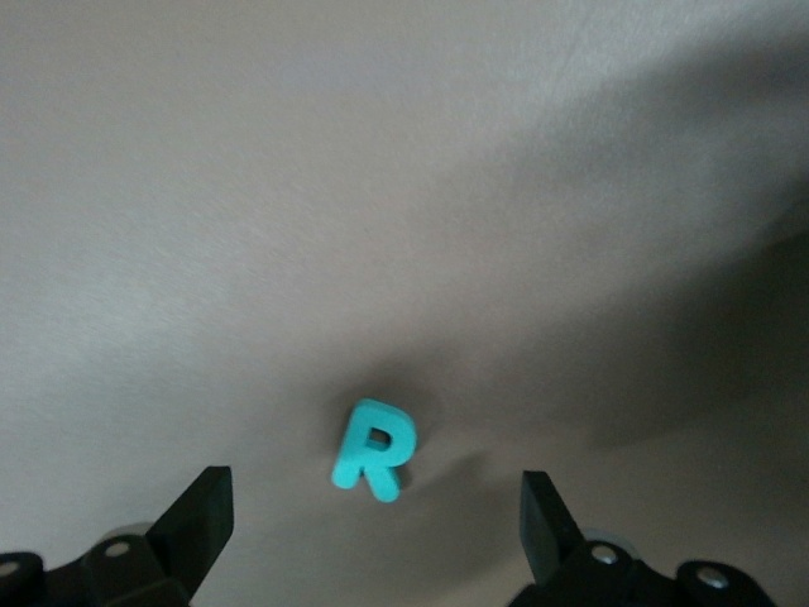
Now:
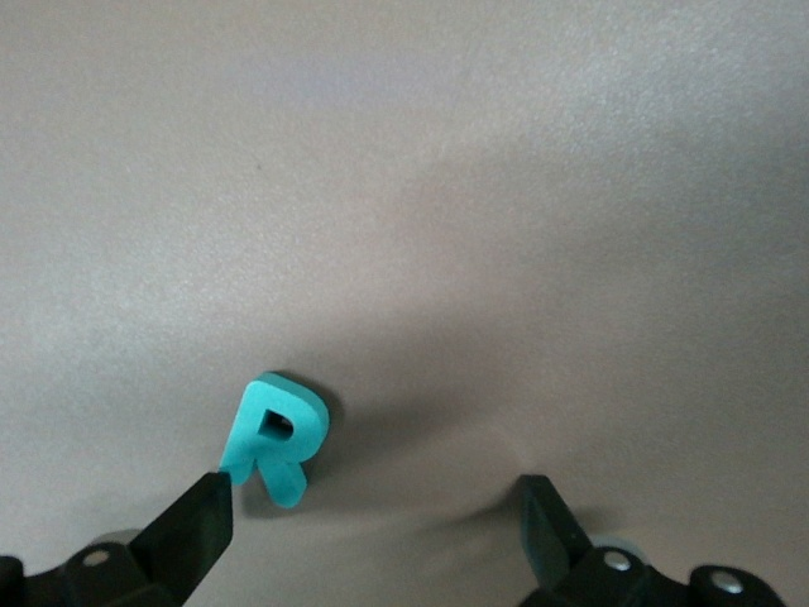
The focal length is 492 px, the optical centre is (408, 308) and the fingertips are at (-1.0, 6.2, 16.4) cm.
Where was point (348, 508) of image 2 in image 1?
[432, 498]
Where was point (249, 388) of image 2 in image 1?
[356, 411]
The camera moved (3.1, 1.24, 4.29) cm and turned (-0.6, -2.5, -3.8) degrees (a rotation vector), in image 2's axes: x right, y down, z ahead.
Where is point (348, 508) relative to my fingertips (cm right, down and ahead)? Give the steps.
In image 1: (432, 498)
Lens distortion: small
Without the rotation = (432, 498) rotated by (0.6, 2.5, 3.8) degrees = (441, 494)
Disparity in x = 441 − 348 = 93 px
Pixels from centre = 441 − 408 = 33 px
Depth = (focal length × move right − pixels from centre × move ahead) ÷ disparity = (492 × 3.1 − 33 × 4.29) ÷ 93 = (1525.2 − 141.57) ÷ 93 = 1383.63 ÷ 93 = 14.9 cm
Right of the camera = (x − centre x) × depth ÷ focal length = (348 − 408) × 14.9 ÷ 492 = -1.8 cm
Down from the camera = (y − centre y) × depth ÷ focal length = (508 − 308) × 14.9 ÷ 492 = 6.1 cm
Offset = (right, down, depth) − fingertips = (-1.8, 6.1, 14.9) − (-1.0, 6.2, 16.4) = (-0.8, -0.1, -1.5) cm
If I closed now, would that point be between the fingertips? yes
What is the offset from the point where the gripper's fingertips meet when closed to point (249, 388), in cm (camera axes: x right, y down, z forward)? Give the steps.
In image 1: (356, 411)
Lens distortion: small
Without the rotation = (356, 411) rotated by (0.6, 2.5, 3.8) degrees = (371, 402)
Disparity in x = 371 − 249 = 122 px
Pixels from centre = 371 − 408 = -37 px
Depth = (focal length × move right − pixels from centre × move ahead) ÷ disparity = (492 × 3.1 − (-37) × 4.29) ÷ 122 = (1525.2 − (-158.73)) ÷ 122 = 1683.93 ÷ 122 = 13.8 cm
Right of the camera = (x − centre x) × depth ÷ focal length = (249 − 408) × 13.8 ÷ 492 = -4.5 cm
Down from the camera = (y − centre y) × depth ÷ focal length = (388 − 308) × 13.8 ÷ 492 = 2.2 cm
Offset = (right, down, depth) − fingertips = (-4.5, 2.2, 13.8) − (-1.0, 6.2, 16.4) = (-3.5, -4.0, -2.6) cm
If I closed now, would that point be between the fingertips? no
